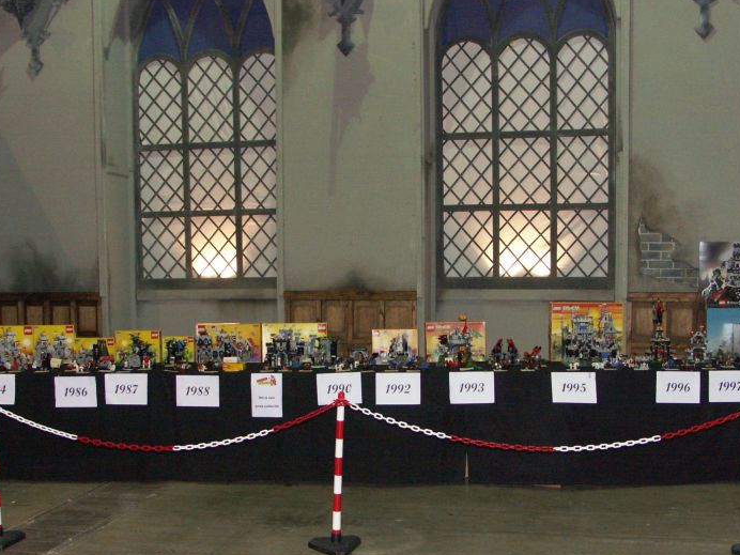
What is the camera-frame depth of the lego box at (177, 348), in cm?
693.0
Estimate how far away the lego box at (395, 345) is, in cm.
681.0
